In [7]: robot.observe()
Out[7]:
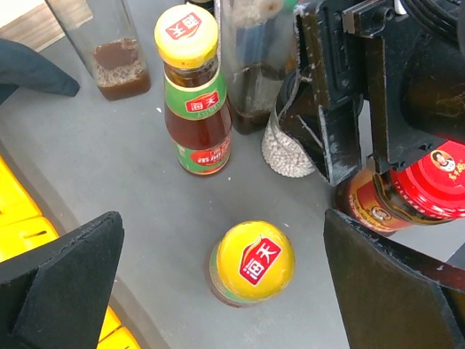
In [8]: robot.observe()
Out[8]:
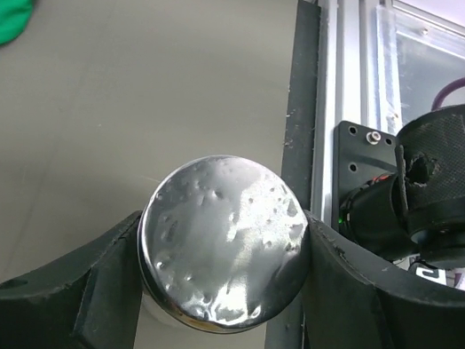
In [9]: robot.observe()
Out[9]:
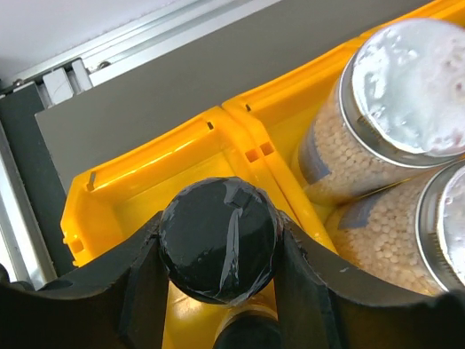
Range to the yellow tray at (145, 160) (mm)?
About 239 mm.
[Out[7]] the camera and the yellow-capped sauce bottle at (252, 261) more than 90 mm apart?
yep
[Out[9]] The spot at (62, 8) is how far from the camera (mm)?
Roughly 315 mm.
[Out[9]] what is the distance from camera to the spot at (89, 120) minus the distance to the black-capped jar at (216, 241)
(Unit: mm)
The spot at (89, 120) sits 183 mm further back.
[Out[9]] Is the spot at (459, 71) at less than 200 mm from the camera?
yep
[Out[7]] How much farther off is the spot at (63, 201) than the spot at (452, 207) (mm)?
Roughly 128 mm.
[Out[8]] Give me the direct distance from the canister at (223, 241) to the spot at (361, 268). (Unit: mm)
About 42 mm.
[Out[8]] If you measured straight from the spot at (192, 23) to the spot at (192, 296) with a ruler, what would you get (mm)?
Around 295 mm, point to point.
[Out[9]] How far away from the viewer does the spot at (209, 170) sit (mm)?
276 mm, roughly.
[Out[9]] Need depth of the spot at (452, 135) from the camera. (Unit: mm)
Somewhere near 127 mm.
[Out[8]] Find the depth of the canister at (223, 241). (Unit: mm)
Depth: 111 mm.
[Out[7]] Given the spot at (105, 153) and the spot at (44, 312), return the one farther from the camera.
It would be the spot at (105, 153).
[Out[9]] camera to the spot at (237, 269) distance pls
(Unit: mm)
106 mm or so.
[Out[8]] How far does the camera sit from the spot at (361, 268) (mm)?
Its depth is about 87 mm.
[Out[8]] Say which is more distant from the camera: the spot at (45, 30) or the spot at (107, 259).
The spot at (45, 30) is more distant.
